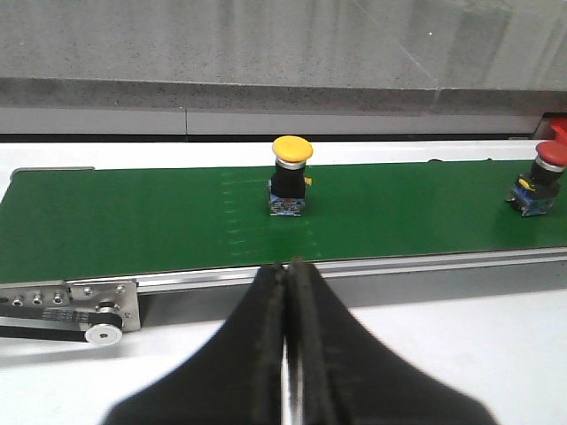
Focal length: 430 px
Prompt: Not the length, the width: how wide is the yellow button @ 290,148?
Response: 3.6 centimeters

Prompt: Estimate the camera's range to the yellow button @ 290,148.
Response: 39.6 centimeters

